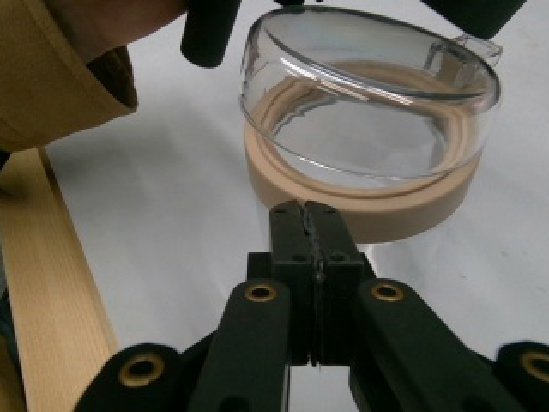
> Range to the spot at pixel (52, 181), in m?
Somewhere near 0.262 metres.
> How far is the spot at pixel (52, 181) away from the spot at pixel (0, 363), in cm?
Looks like 12.2 centimetres.
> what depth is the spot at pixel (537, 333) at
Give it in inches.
Somewhere near 6.6 inches.
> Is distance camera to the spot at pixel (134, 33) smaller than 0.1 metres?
No
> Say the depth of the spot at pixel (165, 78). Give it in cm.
Its depth is about 32.3 centimetres.
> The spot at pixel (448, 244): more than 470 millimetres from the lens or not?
No
